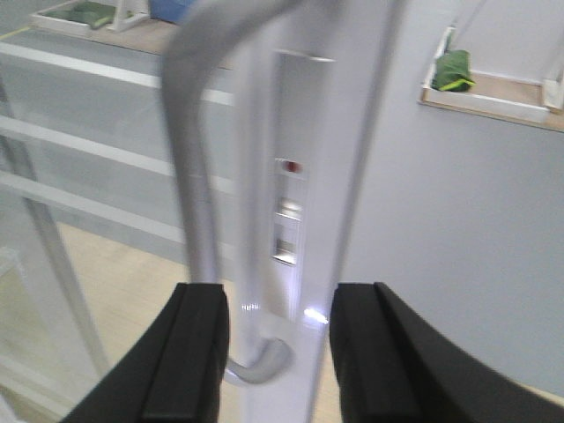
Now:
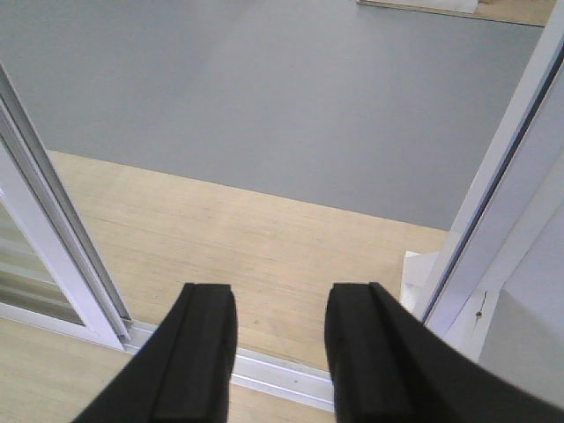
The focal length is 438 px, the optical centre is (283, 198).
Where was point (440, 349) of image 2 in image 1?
on the gripper
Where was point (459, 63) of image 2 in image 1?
[522, 177]
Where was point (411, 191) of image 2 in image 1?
[474, 328]
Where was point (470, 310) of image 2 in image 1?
out of view
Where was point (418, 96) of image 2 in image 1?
[477, 210]
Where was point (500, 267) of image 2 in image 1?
out of view
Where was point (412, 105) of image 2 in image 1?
[471, 219]
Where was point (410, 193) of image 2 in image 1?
[472, 330]
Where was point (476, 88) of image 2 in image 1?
[543, 207]
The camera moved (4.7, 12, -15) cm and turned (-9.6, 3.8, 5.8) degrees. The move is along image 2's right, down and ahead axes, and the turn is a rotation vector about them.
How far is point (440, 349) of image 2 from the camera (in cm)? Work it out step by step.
Same point in image 1: it moves with the camera, so can't triangulate
Estimated depth ≈ 8.7 cm
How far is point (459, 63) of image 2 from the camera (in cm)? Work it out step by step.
Same point in image 1: (522, 177)
Lens distortion: small
Without the rotation = (522, 177) rotated by (9.6, -3.8, -5.8) degrees = (484, 81)
Disparity in x = 484 - 459 = 25 px
Pixels from centre = 484 - 283 = 201 px
Depth = (focal length · move right - pixels from centre · move ahead) / disparity = (438 · 4.7 - 201 · (-15)) / 25 = (2058.6 - (-3015)) / 25 = 5073.6 / 25 = 202.9 cm
